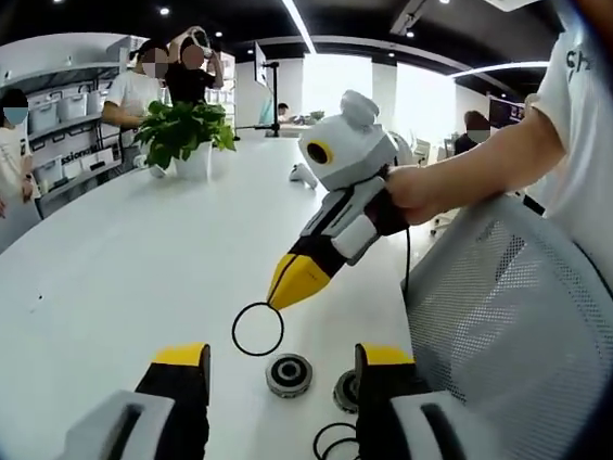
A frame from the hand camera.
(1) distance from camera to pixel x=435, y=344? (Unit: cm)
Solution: The camera is 21.2 cm from pixel x=435, y=344.
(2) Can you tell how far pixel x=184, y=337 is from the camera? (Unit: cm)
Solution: Somewhere near 20.6 cm.
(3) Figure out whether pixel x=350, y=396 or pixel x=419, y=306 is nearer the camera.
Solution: Pixel x=350, y=396 is closer to the camera.
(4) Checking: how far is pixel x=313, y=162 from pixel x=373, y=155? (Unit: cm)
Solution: roughly 6.2 cm
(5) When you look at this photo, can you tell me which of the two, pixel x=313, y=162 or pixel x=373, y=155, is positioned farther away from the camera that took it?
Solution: That would be pixel x=313, y=162.
